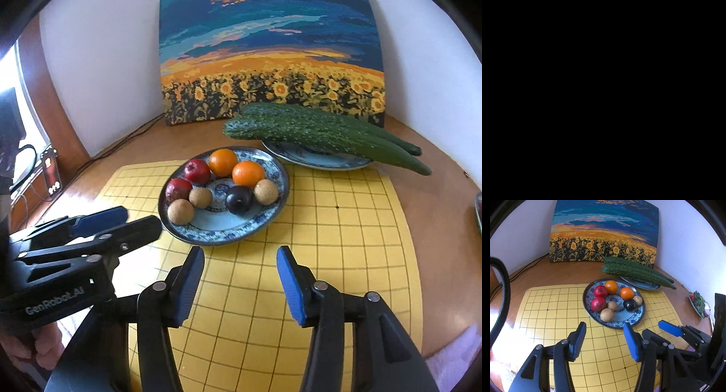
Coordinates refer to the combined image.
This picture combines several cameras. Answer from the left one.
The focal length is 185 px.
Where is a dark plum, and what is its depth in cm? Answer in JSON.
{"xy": [239, 199], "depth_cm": 16.9}
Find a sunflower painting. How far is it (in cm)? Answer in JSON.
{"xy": [271, 60], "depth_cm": 27.7}
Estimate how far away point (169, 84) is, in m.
0.347
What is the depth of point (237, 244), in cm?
16.9
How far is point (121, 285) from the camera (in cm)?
15.2
